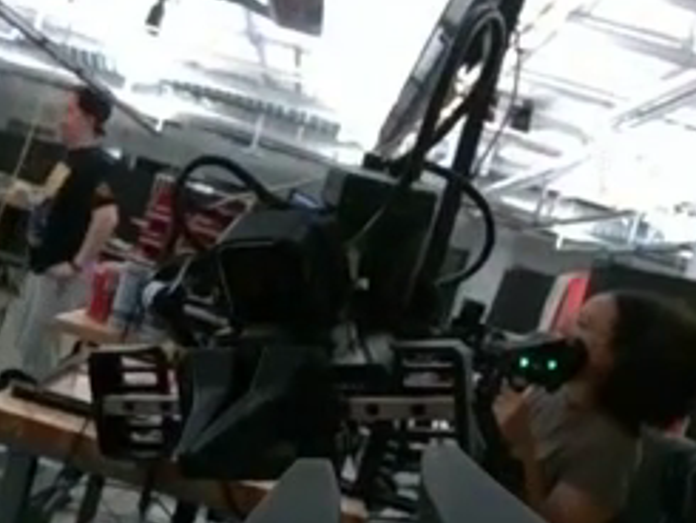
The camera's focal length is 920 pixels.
Tell me how far into the scene point (328, 436) sits, measured from the camera. Use metres.
Answer:
0.40
What is the distance between point (348, 311) and point (328, 436), measured point to point (metres)?
Answer:
0.08
How much distance separates the camera from point (259, 132) (metres)?
Answer:
5.28
depth from camera for point (35, 439)
Use metres.
Answer:
1.72
What distance separates point (29, 413) from the camera (metres)?
Answer:
1.74
What's the z-distance of point (404, 208) from the camera (metres)?
Answer:
0.48
Could you check which is nearer to the camera, point (197, 49) or point (348, 311)?
Answer:
point (348, 311)
Please give distance of point (404, 208) from point (197, 49). Use metres.
Answer:
4.96
